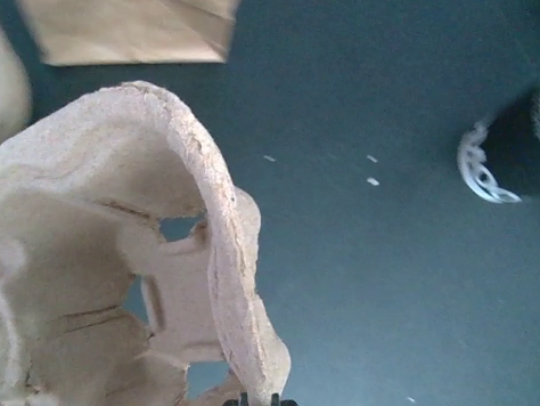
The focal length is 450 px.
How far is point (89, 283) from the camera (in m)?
0.133
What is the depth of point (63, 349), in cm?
12.6
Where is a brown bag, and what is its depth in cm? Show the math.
Position in the image: (82, 27)
Opposite edges: (32, 27), (231, 27)
Size in the image = 231 - 32 = 199 px
Actual size: about 11.6 cm
Distance = focal length * actual size / size in the image = 450 * 11.6 / 199 = 26.2 cm
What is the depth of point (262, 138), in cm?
31.9
